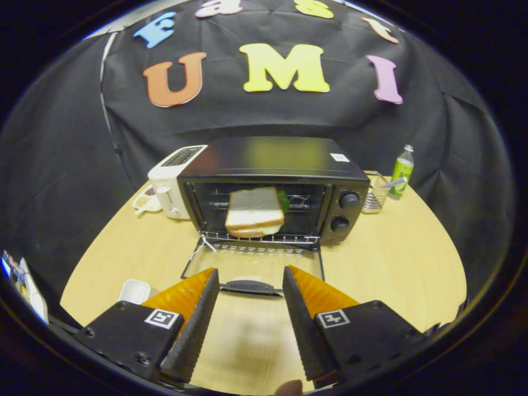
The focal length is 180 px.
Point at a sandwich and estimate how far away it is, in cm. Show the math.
Position in the image: (254, 212)
Opposite edges: (225, 217), (281, 209)
Apparent size = √((281 - 225)² + (217 - 209)²) = 57 px
Actual size ≈ 10.2 cm
Distance = focal length · actual size / apparent size = 180 · 10.2 / 57 = 32.2 cm
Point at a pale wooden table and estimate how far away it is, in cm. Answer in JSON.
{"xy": [391, 263], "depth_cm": 27.4}
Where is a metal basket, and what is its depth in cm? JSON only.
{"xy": [376, 192], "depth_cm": 40.9}
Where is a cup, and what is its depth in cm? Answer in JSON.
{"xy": [146, 201], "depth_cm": 51.2}
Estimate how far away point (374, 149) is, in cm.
64.4
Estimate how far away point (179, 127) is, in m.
0.654
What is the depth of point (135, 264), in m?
0.323
